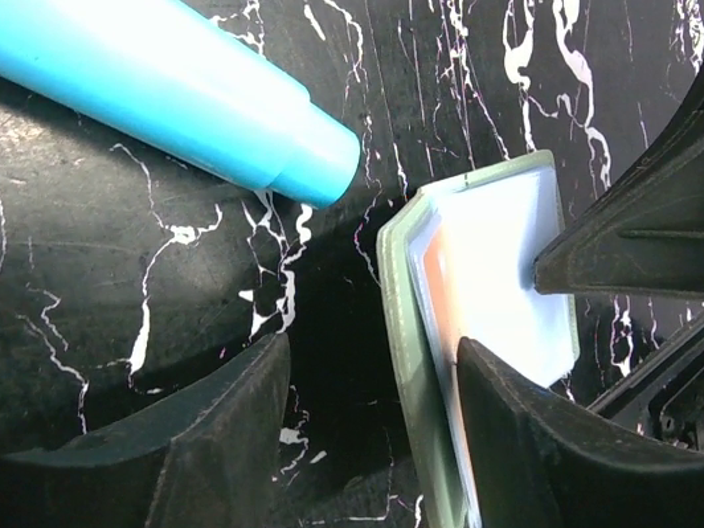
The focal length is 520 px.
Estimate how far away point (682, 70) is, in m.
0.309
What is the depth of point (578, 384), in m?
0.271
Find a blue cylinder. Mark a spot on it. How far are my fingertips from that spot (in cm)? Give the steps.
Where the fingertips would meet: pixel (371, 351), depth ≈ 14.9 cm
Blue cylinder: pixel (91, 37), depth ≈ 10.0 cm
Ahead = object depth − fingertip depth = 10.0 − 14.9 = -4.9 cm
Right of the fingertips ≈ -5.4 cm
Down from the fingertips ≈ -6.7 cm
Distance = √(ahead² + right² + down²) = √((-4.9)² + (-5.4)² + (-6.7)²) = 9.9 cm
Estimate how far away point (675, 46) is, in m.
0.302
